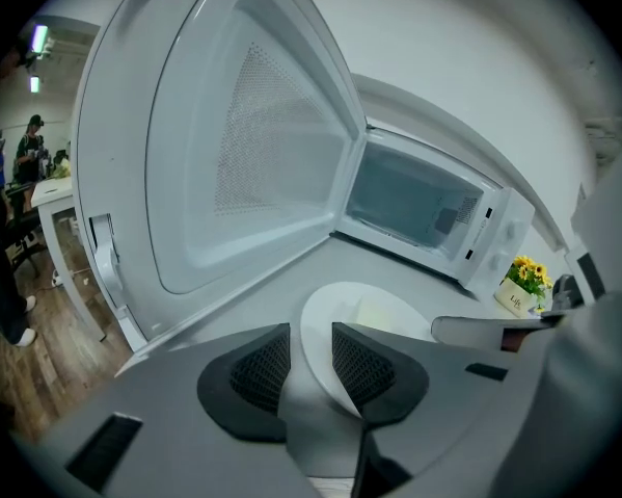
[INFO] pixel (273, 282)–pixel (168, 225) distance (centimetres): 12.7
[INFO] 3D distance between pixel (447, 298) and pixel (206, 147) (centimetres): 40.5
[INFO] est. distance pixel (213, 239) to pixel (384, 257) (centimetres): 34.9
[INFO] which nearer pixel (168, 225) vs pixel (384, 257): pixel (168, 225)
